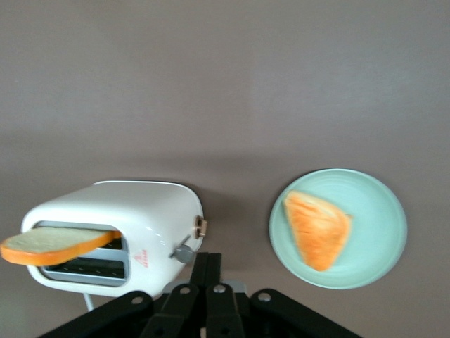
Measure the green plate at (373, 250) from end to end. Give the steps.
Physical size ~ 20.9 cm
Edges: (269, 224), (407, 232)
Size in pixels = sqrt((407 - 269)**2 + (232 - 224)**2) = 138 px
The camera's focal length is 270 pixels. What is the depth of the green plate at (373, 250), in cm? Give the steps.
Distance from the camera = focal length * physical size / size in pixels = 270 * 20.9 / 138 = 40.9 cm
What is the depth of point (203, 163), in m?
0.470
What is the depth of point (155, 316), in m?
0.086
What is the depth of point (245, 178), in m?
0.459
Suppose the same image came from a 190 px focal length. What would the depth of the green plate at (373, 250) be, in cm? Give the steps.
Distance from the camera = focal length * physical size / size in pixels = 190 * 20.9 / 138 = 28.8 cm
